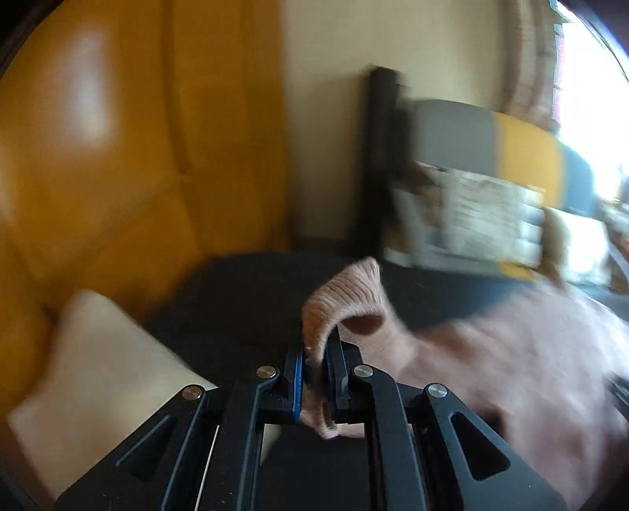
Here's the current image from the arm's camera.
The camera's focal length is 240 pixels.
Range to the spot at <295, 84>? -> About 93.5 centimetres.
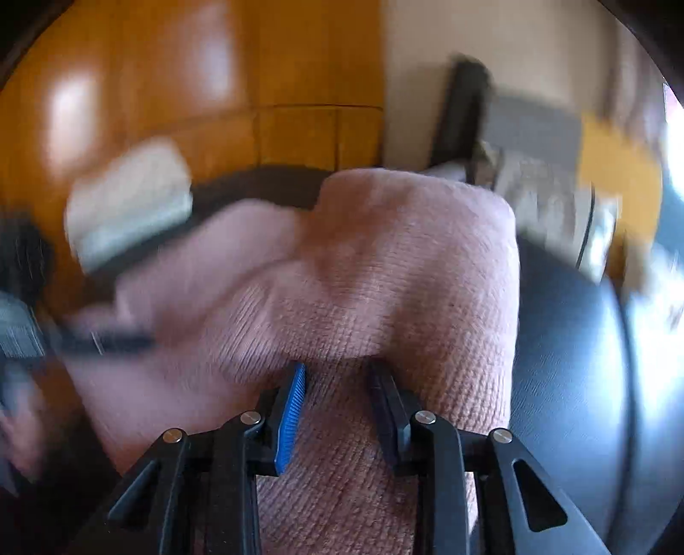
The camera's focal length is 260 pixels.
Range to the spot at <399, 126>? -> About 107.3 centimetres.
